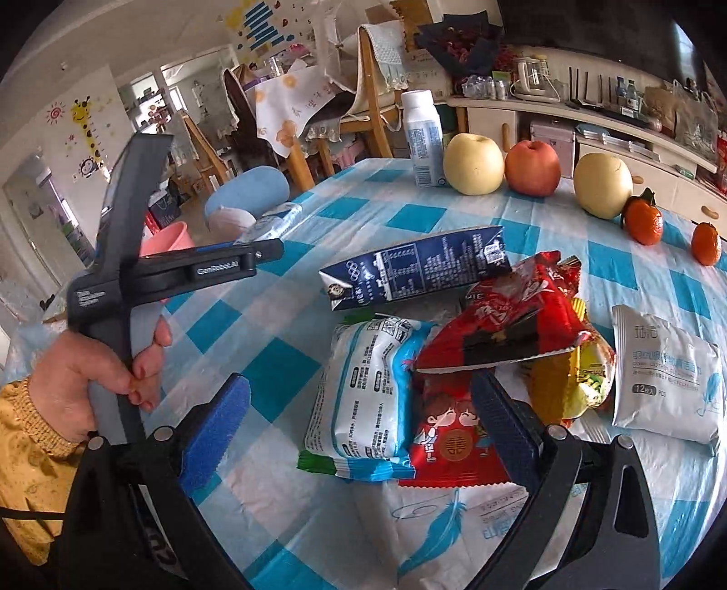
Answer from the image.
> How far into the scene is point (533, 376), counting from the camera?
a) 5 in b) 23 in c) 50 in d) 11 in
a) 5 in
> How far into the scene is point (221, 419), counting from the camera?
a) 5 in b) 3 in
b) 3 in
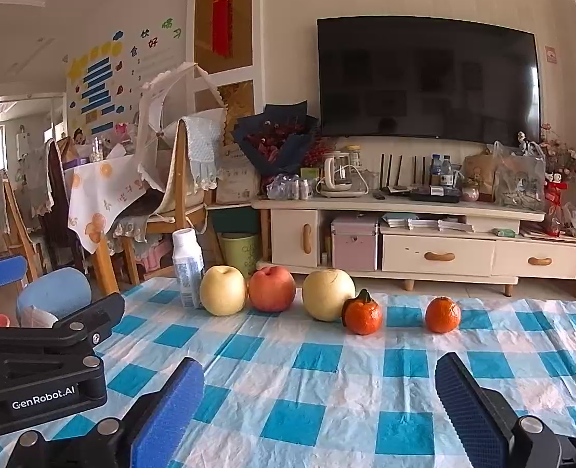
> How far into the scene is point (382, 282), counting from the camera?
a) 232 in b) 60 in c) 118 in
b) 60 in
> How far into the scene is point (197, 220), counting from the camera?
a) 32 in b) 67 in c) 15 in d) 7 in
b) 67 in
